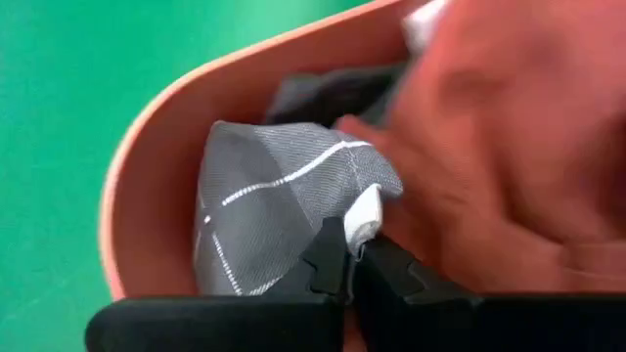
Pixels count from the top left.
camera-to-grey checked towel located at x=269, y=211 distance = 10.3cm
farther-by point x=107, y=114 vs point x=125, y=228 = 11.7cm
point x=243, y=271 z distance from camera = 10.0cm
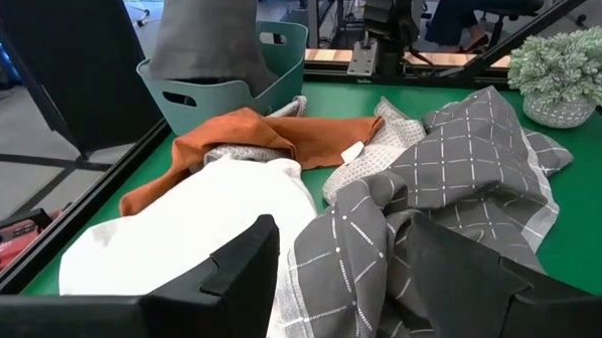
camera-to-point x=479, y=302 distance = 6.5cm
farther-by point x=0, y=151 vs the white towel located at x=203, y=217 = 190.7cm
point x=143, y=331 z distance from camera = 3.6cm
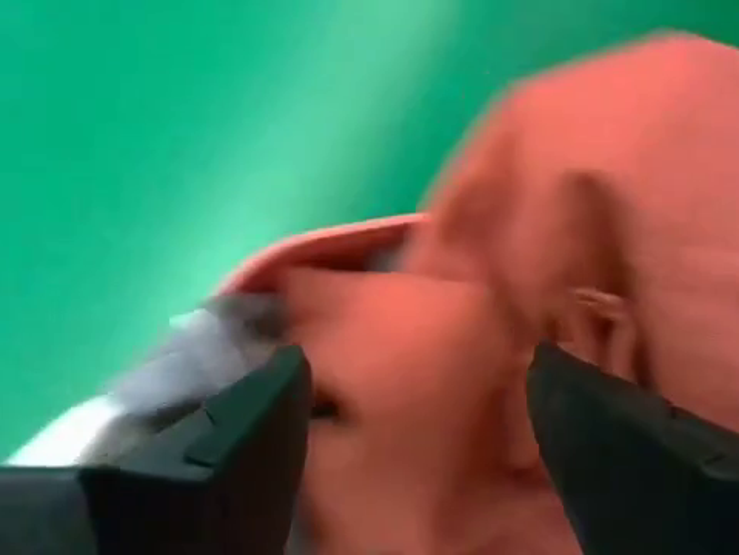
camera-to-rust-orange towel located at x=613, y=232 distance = 12.9cm
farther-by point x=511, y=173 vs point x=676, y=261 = 3.0cm
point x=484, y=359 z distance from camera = 14.1cm
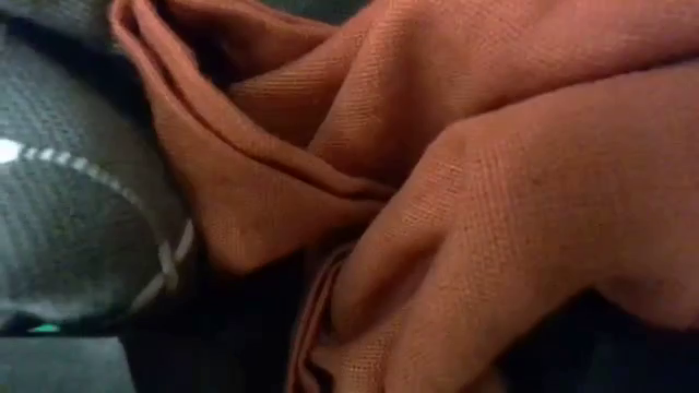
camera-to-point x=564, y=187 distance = 5.5cm
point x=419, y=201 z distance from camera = 6.5cm
